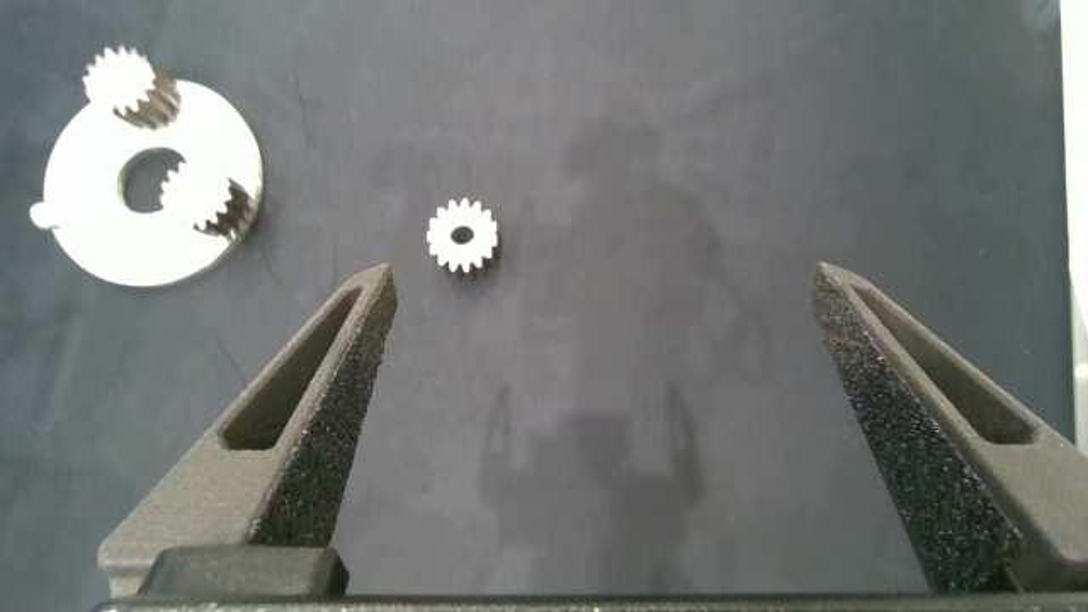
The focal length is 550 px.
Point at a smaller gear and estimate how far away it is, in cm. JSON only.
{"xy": [459, 237], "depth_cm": 33.5}
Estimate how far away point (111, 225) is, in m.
0.35
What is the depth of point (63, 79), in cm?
38.1
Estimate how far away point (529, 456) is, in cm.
32.8
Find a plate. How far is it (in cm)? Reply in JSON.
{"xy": [102, 238], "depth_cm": 35.2}
